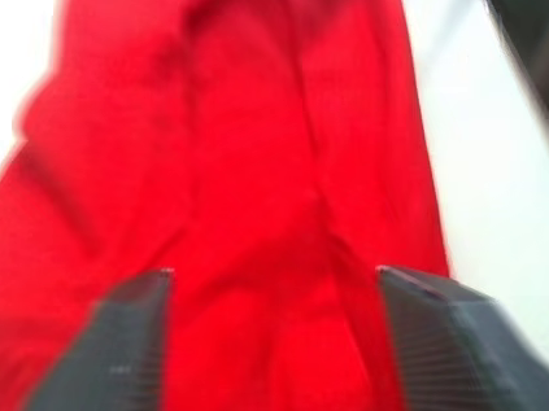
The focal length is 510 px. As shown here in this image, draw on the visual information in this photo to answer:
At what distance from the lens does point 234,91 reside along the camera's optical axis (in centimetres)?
21.9

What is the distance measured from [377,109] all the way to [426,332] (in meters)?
0.145

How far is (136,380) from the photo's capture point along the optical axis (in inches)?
2.43

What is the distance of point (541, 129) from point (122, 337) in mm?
233

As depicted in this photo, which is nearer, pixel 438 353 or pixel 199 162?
pixel 438 353

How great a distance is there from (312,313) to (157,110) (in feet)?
0.360

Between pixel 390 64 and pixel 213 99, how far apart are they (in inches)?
3.27

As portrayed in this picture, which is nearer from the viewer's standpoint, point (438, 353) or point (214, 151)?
point (438, 353)

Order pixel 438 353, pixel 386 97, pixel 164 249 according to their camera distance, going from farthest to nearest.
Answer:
pixel 386 97, pixel 164 249, pixel 438 353

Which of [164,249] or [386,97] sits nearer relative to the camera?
[164,249]

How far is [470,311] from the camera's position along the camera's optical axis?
0.243ft

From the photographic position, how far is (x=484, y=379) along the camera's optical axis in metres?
0.065

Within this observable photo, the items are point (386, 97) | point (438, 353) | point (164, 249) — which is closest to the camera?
point (438, 353)

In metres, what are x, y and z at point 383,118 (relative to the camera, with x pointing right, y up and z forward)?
(0.042, 0.033, 0.206)

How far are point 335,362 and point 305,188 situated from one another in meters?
0.071

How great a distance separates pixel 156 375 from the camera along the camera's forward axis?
71mm

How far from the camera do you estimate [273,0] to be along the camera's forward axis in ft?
0.867

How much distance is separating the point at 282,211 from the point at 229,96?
73 millimetres

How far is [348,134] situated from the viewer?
19.9 centimetres

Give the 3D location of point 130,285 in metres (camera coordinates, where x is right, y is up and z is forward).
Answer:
(-0.024, -0.013, 0.083)

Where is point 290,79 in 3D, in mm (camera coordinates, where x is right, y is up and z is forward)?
(6, 54, 227)

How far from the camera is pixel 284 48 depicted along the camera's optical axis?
24.3cm

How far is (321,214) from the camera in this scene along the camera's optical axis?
0.548 feet
